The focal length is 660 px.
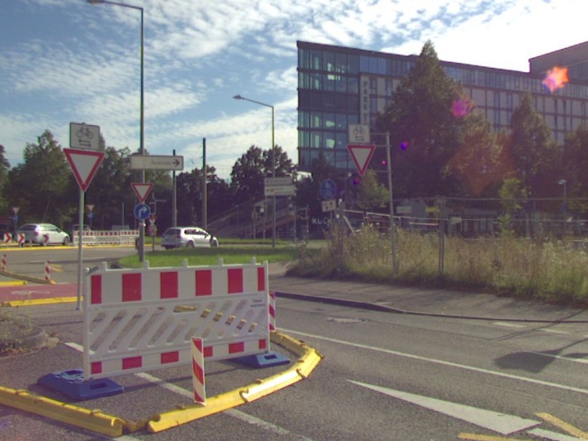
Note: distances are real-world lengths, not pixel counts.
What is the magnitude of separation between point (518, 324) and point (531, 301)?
2.37 metres

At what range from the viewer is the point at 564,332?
953 centimetres

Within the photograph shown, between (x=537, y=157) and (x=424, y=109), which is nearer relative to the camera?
(x=424, y=109)

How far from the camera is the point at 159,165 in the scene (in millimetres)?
25124

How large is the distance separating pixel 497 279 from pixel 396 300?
2.56 m

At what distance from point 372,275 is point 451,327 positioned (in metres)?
6.47

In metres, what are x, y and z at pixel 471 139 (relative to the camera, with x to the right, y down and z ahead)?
(12.13, -5.37, 45.23)

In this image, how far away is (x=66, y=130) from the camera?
11238 millimetres

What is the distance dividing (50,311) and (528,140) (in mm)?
47456

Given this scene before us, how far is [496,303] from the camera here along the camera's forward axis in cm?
1223

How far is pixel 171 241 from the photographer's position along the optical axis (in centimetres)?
3643

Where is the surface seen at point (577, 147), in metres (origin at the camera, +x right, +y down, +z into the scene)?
(24.50, -6.08, 57.17)

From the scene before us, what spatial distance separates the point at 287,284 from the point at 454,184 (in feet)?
105

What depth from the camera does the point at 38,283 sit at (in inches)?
703

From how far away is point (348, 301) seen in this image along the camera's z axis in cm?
1283

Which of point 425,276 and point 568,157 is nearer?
point 425,276

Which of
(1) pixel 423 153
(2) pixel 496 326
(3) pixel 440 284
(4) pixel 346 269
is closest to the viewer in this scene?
(2) pixel 496 326

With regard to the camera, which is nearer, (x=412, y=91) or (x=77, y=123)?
(x=77, y=123)

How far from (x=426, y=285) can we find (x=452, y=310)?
120 inches

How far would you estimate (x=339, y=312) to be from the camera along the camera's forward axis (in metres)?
11.5

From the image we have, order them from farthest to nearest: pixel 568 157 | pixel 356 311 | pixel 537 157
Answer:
pixel 568 157, pixel 537 157, pixel 356 311

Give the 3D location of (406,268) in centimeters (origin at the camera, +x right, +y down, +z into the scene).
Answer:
(270, 110, 1583)

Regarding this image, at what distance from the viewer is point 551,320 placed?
10.7 meters
